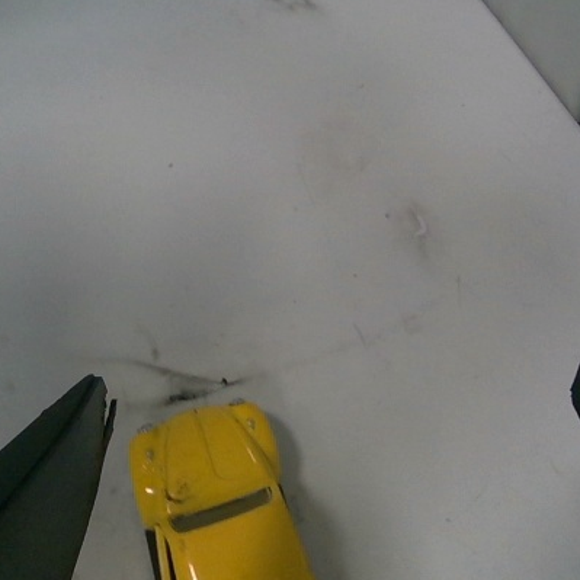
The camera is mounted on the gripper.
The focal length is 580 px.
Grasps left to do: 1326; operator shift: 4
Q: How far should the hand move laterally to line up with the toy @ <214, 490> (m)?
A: 0.023 m left.
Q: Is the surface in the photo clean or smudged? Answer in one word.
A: Smudged
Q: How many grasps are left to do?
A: 1326 grasps
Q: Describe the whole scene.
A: A yellow toy car sits on a pale, flat surface, partly cut off by the bottom edge of the photo. The surface has dark smudges, faint lines and small specks. Dark gripper parts show at the left and right edges.
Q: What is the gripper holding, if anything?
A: Nothing
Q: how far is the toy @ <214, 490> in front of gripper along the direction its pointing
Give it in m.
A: Approximately 0.031 m.
